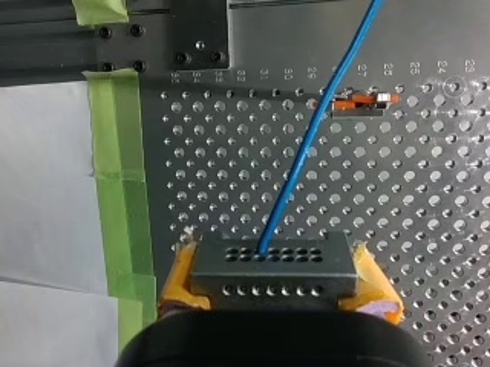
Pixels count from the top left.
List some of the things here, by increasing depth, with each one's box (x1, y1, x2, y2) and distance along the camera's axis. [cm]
black metal bracket: [170, 0, 231, 70], 38.5 cm
green tape strip: [86, 70, 156, 333], 41.7 cm

